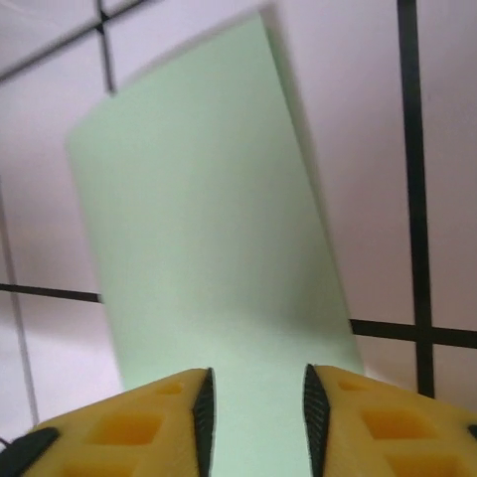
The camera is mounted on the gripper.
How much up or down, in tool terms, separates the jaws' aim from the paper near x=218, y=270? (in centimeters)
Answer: Jog 1.0 cm up.
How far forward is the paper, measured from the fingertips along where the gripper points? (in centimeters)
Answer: 3.7 cm or so.
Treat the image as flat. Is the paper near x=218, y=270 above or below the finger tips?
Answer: The paper near x=218, y=270 appears above the finger tips in the image.
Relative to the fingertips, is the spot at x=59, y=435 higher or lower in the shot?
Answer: In the shot, the spot at x=59, y=435 appears lower than the fingertips.
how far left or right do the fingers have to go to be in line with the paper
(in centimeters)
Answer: It's 1.3 cm to the left.
